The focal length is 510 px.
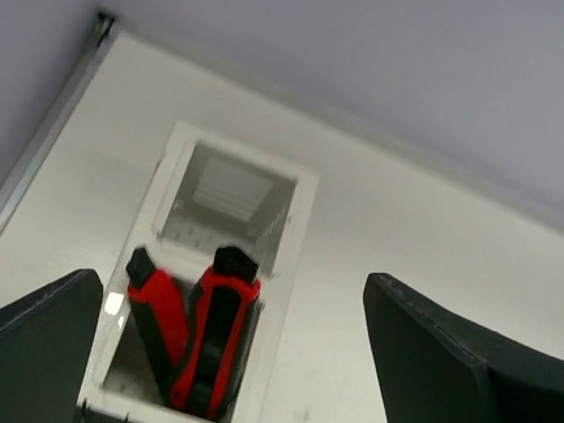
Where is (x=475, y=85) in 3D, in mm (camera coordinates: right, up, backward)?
(176, 115, -477)

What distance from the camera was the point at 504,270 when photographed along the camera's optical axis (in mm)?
548

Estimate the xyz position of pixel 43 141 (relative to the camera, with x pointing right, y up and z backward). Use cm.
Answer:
(-21.4, 6.3, -44.6)

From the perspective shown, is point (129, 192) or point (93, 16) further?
point (93, 16)

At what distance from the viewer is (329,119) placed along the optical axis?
0.554 meters

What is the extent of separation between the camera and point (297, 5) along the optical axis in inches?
17.85

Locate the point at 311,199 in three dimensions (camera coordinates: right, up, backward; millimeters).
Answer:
(20, 8, -351)

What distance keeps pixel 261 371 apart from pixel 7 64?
304 mm

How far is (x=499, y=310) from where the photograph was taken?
0.527 meters

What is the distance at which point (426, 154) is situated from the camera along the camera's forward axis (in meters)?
0.572

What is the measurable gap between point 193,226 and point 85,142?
127mm

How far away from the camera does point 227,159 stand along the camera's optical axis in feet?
1.154

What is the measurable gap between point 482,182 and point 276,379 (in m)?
0.326

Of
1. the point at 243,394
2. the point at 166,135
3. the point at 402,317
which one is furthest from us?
the point at 166,135

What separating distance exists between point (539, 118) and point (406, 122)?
122 mm

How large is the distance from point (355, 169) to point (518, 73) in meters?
0.171

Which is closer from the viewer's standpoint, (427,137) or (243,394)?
(243,394)

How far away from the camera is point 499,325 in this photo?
52.0 cm

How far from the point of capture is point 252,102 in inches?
20.84

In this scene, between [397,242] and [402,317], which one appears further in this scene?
[397,242]

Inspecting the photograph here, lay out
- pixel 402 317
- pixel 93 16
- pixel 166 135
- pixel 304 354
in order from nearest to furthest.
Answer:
pixel 402 317 → pixel 304 354 → pixel 166 135 → pixel 93 16

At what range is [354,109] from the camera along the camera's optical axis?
1.793 ft
